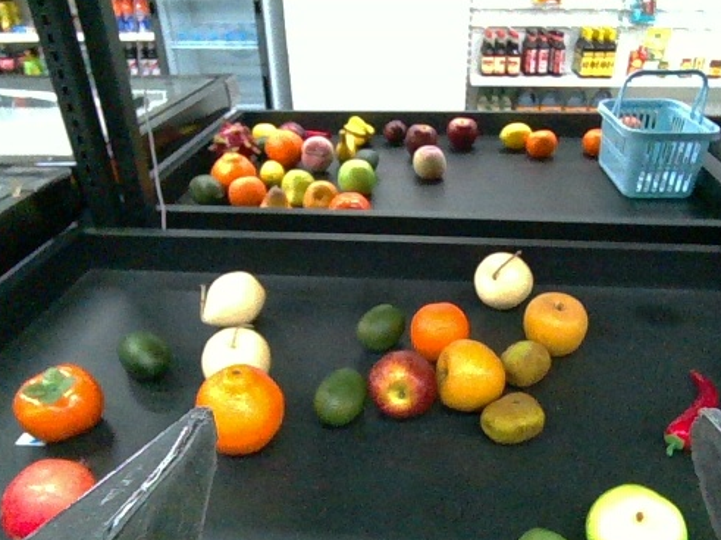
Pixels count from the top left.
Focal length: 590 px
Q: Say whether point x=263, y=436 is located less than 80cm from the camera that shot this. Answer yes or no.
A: yes
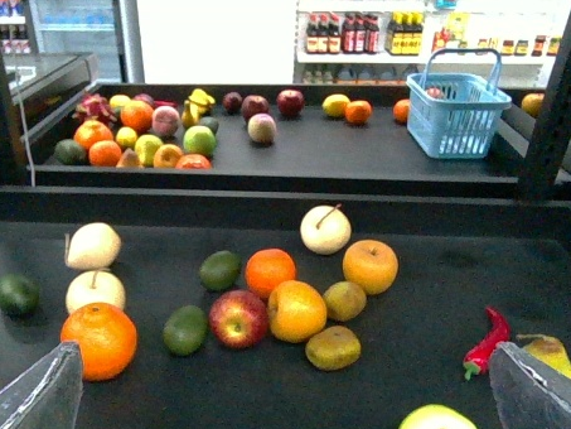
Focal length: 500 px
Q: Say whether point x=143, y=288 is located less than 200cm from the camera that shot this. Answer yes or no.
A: yes
